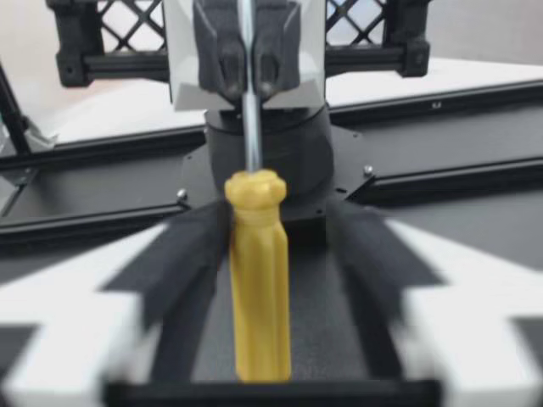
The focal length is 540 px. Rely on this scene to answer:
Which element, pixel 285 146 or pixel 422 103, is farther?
pixel 422 103

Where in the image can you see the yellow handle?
[258,281]

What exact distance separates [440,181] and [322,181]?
0.401 ft

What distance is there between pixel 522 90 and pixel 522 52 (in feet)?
0.332

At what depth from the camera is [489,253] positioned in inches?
18.69

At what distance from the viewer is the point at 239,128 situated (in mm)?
509

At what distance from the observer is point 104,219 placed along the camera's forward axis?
562 mm

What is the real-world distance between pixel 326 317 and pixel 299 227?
11.3cm

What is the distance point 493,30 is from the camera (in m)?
0.750

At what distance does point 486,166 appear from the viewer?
1.835ft

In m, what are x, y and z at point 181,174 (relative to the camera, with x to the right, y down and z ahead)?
(-0.096, -0.041, 0.594)

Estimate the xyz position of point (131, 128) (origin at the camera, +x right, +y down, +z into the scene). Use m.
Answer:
(-0.184, -0.111, 0.723)

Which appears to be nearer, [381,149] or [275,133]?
[275,133]

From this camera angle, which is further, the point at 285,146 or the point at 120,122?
the point at 120,122

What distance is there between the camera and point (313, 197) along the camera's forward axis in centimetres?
53.4

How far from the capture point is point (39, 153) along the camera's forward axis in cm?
70.1

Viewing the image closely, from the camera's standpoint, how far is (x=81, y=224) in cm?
56.3

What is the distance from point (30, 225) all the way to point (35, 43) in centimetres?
24.8
